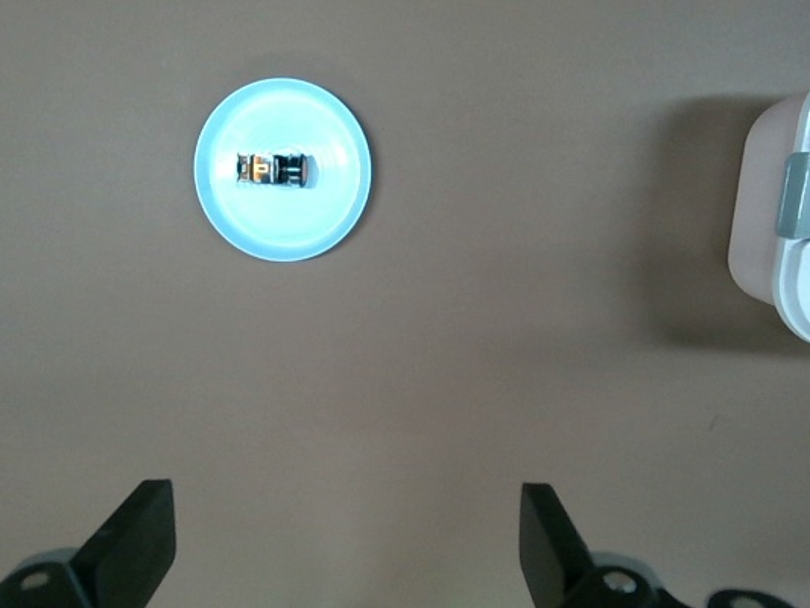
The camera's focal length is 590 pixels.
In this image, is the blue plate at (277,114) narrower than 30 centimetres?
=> Yes
